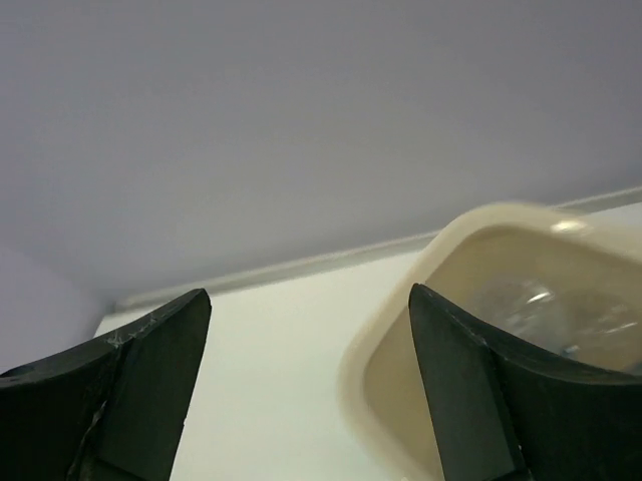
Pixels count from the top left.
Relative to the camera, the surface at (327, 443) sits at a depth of 0.513 m.
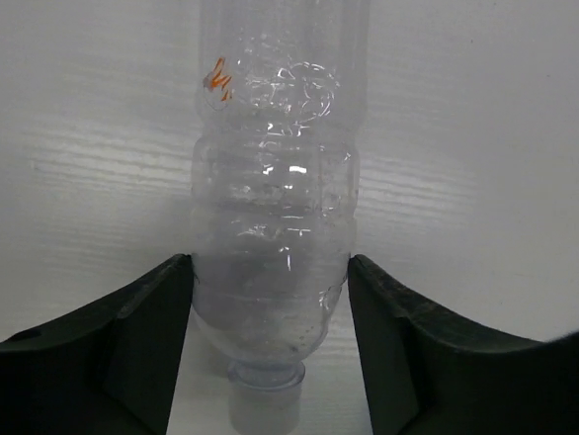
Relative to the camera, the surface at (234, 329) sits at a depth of 0.143 m.
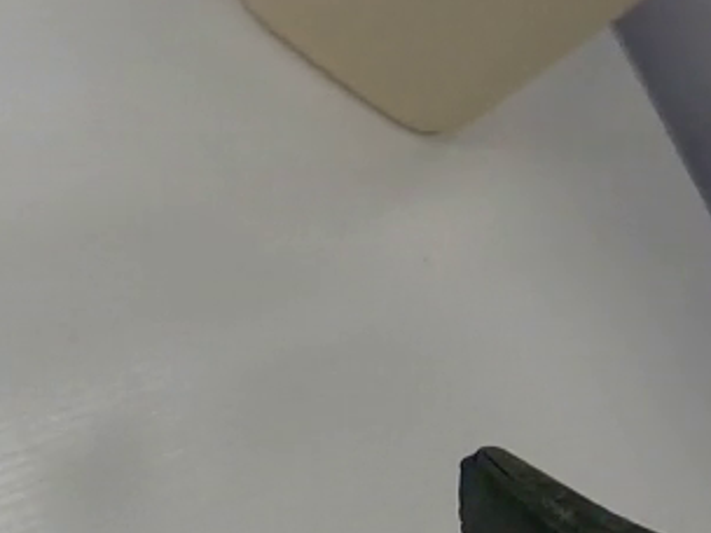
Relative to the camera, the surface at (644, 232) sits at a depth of 0.646 m.
